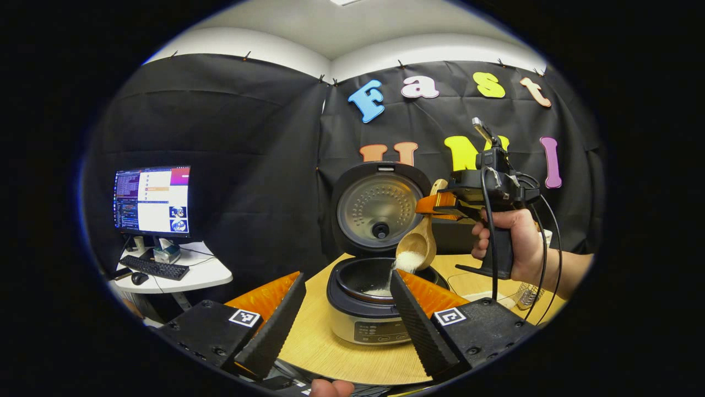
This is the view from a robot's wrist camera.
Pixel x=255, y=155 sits 80.0 cm from the camera.
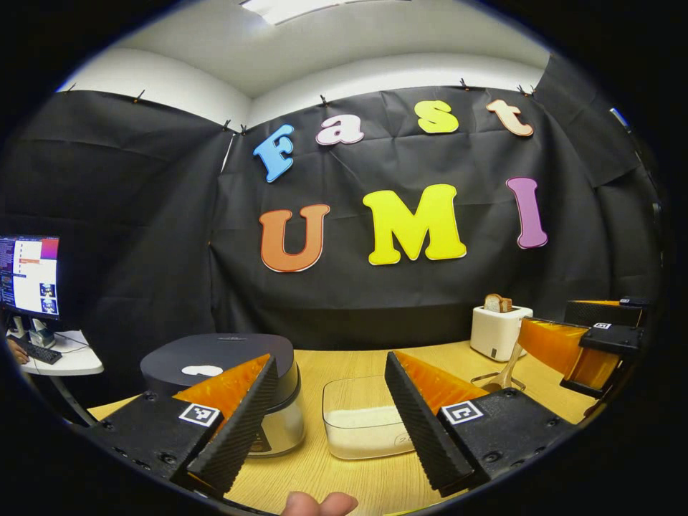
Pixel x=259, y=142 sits 97.7 cm from the camera.
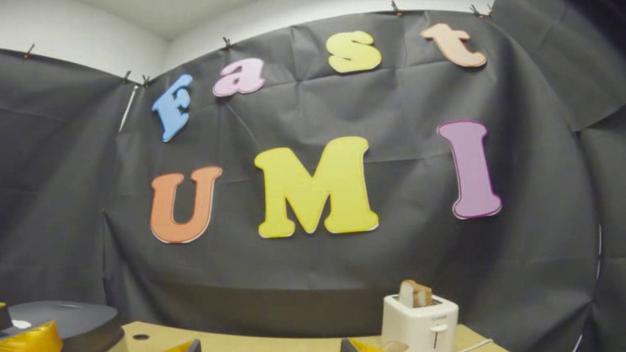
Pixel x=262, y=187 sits 85.1 cm from the camera.
